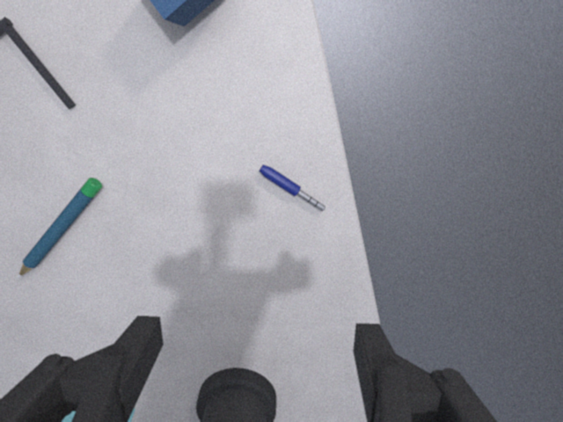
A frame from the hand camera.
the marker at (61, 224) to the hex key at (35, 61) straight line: 13.9 centimetres
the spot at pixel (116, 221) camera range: 36.1 centimetres
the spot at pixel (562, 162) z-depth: 114.1 centimetres
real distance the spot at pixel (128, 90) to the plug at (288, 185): 15.6 centimetres
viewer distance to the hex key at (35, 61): 30.3 centimetres
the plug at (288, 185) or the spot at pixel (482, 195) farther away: the spot at pixel (482, 195)
